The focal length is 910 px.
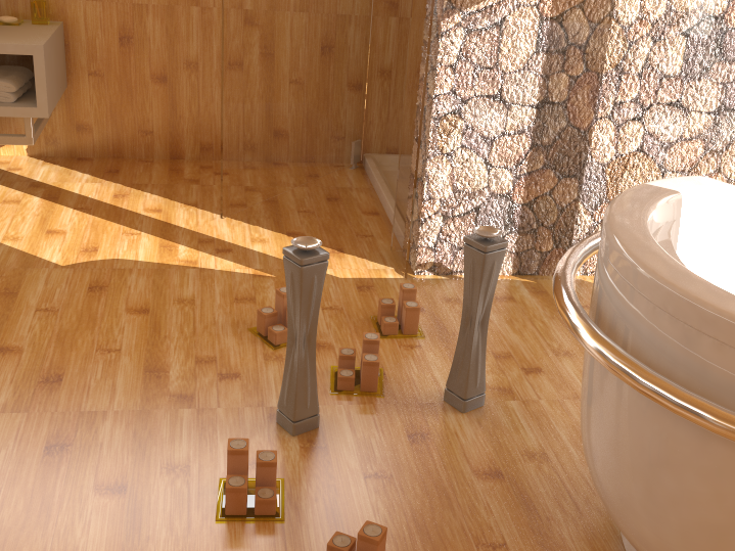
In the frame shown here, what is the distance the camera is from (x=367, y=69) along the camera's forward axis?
3927 mm

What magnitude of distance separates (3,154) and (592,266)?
2.49m

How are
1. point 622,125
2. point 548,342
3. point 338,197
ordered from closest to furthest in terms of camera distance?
point 548,342, point 622,125, point 338,197

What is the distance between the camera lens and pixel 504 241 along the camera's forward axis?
2.14m

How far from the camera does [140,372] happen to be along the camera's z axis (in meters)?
2.36

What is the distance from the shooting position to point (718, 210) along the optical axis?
189 centimetres

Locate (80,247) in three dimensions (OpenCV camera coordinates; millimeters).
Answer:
(-965, -93, 3051)

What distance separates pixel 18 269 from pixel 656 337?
2.12m

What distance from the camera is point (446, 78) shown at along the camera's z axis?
2746 millimetres

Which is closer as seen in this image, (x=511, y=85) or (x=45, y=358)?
(x=45, y=358)

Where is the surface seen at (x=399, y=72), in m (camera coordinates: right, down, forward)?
(0.14, -0.89, 3.99)

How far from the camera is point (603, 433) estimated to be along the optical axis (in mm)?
1627

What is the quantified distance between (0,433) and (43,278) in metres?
0.84

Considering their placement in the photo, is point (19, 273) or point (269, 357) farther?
point (19, 273)

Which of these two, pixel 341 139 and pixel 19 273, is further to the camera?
pixel 341 139

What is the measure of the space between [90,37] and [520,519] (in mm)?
2760

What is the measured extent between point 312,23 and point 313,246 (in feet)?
5.67

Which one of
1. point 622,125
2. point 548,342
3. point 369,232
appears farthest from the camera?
point 369,232

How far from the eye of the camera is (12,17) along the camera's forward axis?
11.7ft

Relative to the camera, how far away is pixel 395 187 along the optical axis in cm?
382

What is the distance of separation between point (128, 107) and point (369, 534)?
270 cm

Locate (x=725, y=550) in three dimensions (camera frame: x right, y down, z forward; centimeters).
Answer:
(56, 43, 143)

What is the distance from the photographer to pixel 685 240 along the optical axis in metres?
1.88
